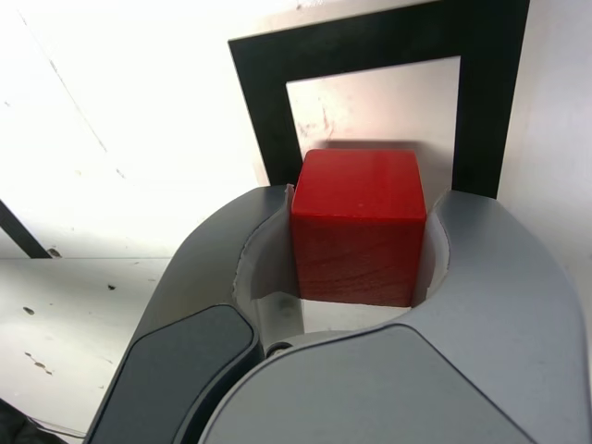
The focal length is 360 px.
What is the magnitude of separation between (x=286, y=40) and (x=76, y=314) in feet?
0.901

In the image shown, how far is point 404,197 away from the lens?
10.9 cm

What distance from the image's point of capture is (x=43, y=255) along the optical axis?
0.244 m

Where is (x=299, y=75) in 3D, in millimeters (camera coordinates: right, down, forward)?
(2, -55, 134)

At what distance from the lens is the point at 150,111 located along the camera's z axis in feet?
0.512

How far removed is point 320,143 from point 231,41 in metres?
0.051

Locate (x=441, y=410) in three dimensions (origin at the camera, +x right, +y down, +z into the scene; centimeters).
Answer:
(2.1, 2.6, 5.0)

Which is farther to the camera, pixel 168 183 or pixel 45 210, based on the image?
pixel 45 210

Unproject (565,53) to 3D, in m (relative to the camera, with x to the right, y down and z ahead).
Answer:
(0.087, -0.054, 0.114)

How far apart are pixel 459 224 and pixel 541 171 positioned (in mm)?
80

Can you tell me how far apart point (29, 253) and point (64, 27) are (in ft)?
0.564

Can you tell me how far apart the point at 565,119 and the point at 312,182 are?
3.68 inches

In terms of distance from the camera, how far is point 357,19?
0.119m

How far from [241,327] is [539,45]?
12.5 centimetres

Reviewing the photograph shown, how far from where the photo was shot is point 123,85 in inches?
5.92

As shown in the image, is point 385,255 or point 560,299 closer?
point 560,299

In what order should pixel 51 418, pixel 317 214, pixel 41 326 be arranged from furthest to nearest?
pixel 51 418 → pixel 41 326 → pixel 317 214

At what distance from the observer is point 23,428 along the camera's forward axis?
3.108 feet

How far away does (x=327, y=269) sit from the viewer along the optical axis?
118mm

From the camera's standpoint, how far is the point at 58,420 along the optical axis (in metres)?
0.506

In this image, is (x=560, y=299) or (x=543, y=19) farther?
(x=543, y=19)

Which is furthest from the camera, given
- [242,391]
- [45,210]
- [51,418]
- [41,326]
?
[51,418]

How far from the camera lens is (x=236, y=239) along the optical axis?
0.092 metres
